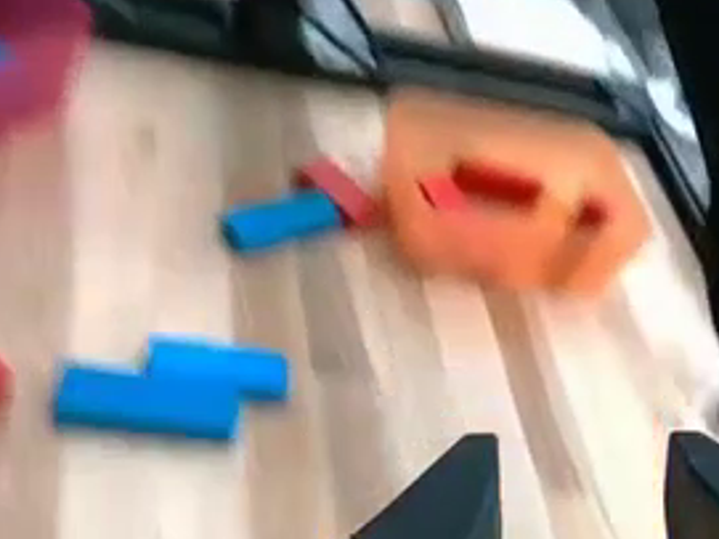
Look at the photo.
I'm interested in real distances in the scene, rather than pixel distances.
What distance separates the point at <696, 386> from the point at <99, 195>? No need to be exact.
about 43 cm
Depth of the point at <229, 150> from the viewer? No need to be exact.
about 64 cm
Tell me the distance from the camera to the point at <696, 386>. No need to be exact.
about 61 cm
Along the viewing direction, how far away is the point at <11, 354>? No need to be exact.
about 48 cm
Depth-wise, the point at <141, 521> or the point at <99, 195>: which comes first?
the point at <141, 521>
Is the point at <232, 436> nearer than 80 cm to the camera or not? Return a boolean.
true
From where this photo was taken, how far away is the point at <383, 479>? No need to be exact.
about 48 cm
